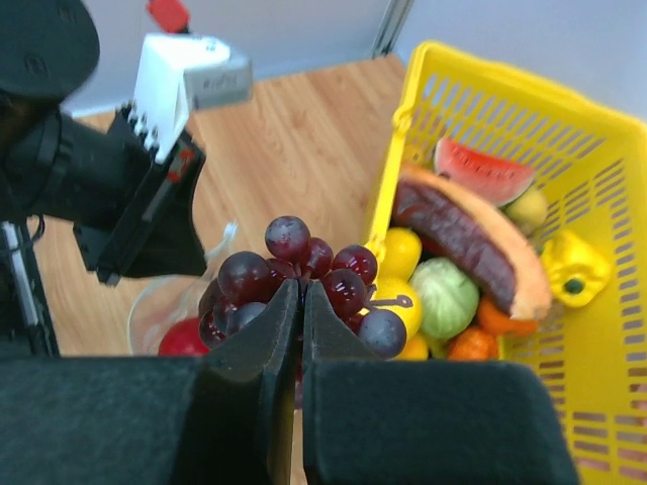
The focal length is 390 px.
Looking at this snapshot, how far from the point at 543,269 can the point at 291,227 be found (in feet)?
1.233

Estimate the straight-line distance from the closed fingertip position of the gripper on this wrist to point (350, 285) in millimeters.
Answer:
22

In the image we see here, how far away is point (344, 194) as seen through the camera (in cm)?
64.6

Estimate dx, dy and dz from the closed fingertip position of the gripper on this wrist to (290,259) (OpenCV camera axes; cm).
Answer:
(-0.7, -1.1, 2.3)

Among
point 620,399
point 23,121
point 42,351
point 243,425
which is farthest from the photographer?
point 42,351

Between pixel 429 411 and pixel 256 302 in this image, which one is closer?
pixel 429 411

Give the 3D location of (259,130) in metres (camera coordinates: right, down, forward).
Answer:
(-0.104, -0.185, 0.665)

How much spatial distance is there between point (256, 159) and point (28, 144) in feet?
1.536

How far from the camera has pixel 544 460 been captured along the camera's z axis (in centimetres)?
2.8

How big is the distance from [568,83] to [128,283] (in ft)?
2.216

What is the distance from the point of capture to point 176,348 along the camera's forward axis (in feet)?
1.248

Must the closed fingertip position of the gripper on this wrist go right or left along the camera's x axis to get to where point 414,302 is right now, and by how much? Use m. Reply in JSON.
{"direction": "right", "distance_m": 0.112}

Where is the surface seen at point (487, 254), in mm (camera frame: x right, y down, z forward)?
(196, 17, 460)

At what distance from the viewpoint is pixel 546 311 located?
42.7 cm

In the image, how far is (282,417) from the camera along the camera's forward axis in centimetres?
8.6

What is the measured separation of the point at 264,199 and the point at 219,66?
1.330 ft

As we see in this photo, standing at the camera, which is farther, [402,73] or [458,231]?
[402,73]

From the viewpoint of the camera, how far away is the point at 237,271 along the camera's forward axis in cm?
15.8

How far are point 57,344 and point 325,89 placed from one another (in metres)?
0.588

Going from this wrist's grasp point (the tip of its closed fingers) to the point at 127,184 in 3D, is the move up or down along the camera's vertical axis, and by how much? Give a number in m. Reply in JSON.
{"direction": "up", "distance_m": 0.051}

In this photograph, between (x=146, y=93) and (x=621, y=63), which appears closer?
(x=146, y=93)

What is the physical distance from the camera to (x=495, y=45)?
2.103ft

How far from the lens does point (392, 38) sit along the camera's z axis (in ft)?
2.711

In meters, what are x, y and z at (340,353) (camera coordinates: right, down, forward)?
(0.004, 0.024, 0.082)

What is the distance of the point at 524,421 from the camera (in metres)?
0.030

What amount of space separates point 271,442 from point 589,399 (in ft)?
1.609

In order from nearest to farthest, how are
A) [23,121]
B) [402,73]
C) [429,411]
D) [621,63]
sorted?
[429,411]
[23,121]
[621,63]
[402,73]
